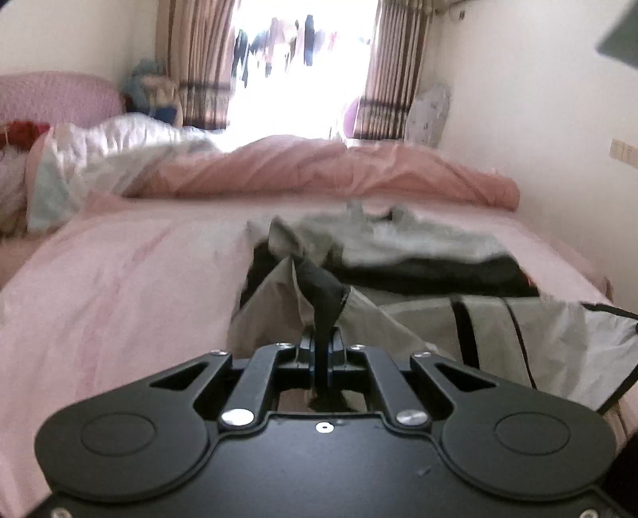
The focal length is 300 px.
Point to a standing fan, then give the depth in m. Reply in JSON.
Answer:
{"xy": [429, 116], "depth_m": 2.436}

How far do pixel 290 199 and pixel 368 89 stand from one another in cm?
227.2

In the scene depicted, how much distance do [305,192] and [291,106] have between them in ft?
8.263

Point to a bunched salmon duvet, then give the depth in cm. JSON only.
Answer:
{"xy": [319, 171], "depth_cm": 90.0}

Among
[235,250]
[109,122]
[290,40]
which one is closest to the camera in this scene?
[235,250]

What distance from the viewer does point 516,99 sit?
1530mm

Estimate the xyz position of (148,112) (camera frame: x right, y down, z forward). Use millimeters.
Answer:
(-1399, -1242, 1898)

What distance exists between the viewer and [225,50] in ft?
6.336

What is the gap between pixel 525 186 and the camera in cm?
155.7

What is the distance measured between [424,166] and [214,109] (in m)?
1.922

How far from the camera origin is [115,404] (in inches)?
2.22

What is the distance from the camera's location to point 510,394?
0.062 m

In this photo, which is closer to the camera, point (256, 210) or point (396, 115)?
point (256, 210)

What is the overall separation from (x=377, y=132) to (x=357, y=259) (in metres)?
2.597

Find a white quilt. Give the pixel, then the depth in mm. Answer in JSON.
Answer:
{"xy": [100, 148], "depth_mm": 775}

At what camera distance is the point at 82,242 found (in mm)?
466

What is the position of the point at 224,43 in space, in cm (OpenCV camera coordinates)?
(-81.5, -185.6, 190.3)

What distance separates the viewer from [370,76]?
95.12 inches

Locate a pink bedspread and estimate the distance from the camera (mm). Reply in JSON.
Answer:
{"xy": [120, 303], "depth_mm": 352}

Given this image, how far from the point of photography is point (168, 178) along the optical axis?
75.4 cm

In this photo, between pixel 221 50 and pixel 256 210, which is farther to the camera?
pixel 221 50
